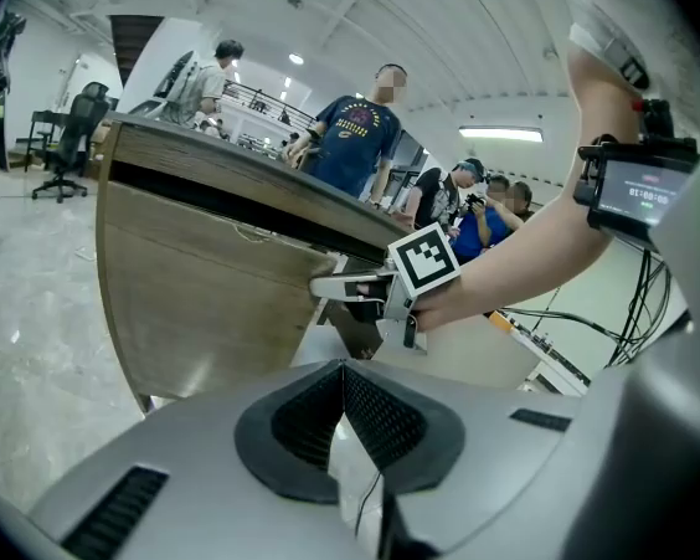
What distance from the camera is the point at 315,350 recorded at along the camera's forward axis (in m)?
0.719

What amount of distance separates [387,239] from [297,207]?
202 mm

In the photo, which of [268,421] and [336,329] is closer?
[268,421]

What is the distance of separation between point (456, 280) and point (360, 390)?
0.625 ft

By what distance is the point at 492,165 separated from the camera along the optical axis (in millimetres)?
2861

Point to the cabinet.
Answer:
[206,282]

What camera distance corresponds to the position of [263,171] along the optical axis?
0.744 ft

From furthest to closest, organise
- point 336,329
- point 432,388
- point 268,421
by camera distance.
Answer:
point 336,329 > point 432,388 > point 268,421

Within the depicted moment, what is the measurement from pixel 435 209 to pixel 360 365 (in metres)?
1.449

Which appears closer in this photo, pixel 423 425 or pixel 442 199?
pixel 423 425

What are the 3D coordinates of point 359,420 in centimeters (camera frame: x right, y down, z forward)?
(0.6, 7.8, 9.1)

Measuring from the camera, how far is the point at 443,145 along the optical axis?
300.5 cm

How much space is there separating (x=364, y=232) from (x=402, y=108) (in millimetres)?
3589

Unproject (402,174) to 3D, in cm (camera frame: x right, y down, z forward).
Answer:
(163.3, -318.6, 513.0)

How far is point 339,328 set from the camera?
0.890 metres

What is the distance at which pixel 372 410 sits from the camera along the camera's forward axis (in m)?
0.082

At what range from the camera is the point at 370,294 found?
238mm

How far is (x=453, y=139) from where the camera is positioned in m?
2.697
